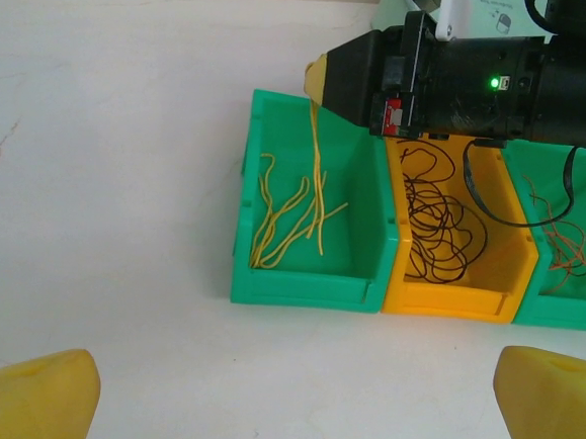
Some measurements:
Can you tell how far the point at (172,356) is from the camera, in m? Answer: ~0.296 metres
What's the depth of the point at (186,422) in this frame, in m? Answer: ~0.276 metres
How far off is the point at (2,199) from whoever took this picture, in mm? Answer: ~330 millimetres
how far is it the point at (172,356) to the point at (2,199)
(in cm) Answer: ~19.8 centimetres
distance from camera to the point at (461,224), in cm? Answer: ~40.8 centimetres
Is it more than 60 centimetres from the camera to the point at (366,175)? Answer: no
